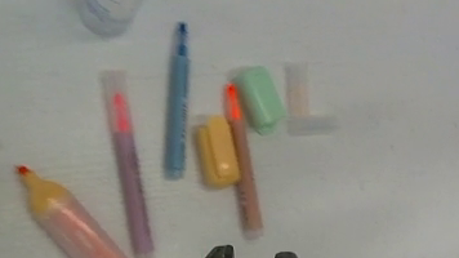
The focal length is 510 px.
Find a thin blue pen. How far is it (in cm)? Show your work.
Location: (178, 67)
Edge pixels: (174, 178), (180, 24)
Span in pixels = √((180 - 174)² + (178 - 24)²) = 154 px
Actual span ≈ 10.5 cm
Distance = focal length · actual span / span in pixels = 510 · 10.5 / 154 = 34.8 cm
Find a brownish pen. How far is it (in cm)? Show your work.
Location: (248, 192)
Edge pixels: (228, 84), (255, 238)
Span in pixels = √((255 - 228)² + (238 - 84)²) = 156 px
Actual span ≈ 10.9 cm
Distance = focal length · actual span / span in pixels = 510 · 10.9 / 156 = 35.6 cm
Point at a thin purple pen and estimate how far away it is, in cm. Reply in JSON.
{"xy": [112, 80], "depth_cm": 31.9}
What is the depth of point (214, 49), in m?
0.35
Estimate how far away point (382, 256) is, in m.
0.41
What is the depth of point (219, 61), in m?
0.36
